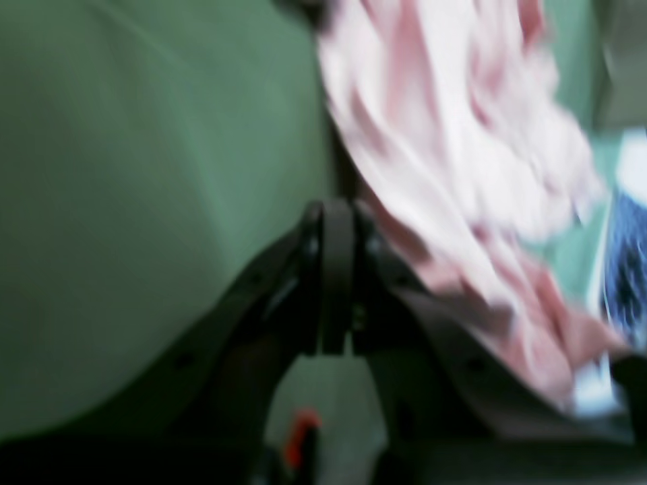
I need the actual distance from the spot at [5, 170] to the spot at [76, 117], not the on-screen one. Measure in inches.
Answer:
1.2 inches
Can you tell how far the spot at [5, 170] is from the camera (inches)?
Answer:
4.9 inches
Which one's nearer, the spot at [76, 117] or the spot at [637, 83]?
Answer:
the spot at [76, 117]
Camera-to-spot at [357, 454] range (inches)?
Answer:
10.7 inches
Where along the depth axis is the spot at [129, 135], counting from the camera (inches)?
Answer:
5.8 inches
